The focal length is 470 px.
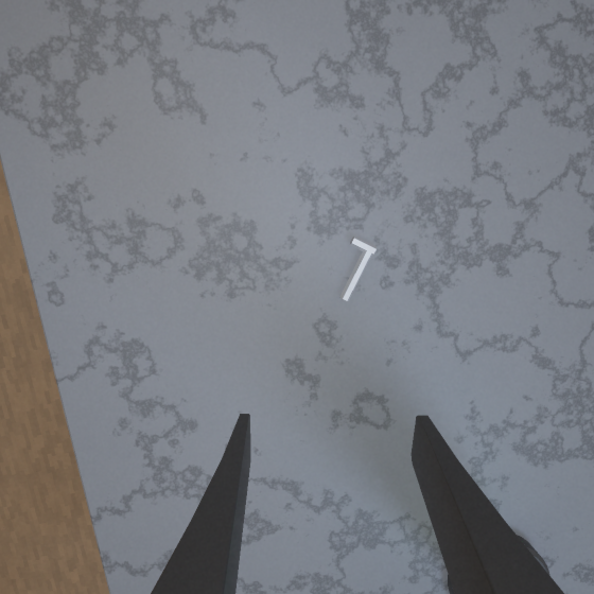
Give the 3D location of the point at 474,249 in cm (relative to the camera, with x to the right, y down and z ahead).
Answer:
(14.6, -3.9, 38.5)

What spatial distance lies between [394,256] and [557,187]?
14.5cm

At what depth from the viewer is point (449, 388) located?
1.324ft

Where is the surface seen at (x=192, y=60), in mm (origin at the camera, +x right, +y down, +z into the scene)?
(-76, -171, 341)

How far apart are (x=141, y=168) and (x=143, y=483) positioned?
0.255 metres

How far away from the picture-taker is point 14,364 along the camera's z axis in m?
1.110

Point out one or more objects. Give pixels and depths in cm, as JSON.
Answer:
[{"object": "hex key", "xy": [359, 267], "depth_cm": 37.1}]

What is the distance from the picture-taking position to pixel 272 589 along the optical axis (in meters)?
0.420

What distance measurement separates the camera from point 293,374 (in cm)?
38.8

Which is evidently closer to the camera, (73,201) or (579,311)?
(73,201)

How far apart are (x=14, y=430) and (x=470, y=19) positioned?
1.250 m

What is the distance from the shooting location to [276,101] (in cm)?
35.1

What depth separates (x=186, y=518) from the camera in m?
0.401

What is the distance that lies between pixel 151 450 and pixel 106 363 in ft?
0.268

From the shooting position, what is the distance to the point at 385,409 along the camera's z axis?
40.1cm

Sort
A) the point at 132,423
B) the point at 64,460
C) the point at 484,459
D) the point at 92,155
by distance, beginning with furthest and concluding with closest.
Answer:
the point at 64,460, the point at 484,459, the point at 132,423, the point at 92,155

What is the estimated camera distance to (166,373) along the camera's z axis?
378 millimetres

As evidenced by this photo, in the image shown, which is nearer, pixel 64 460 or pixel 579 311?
pixel 579 311
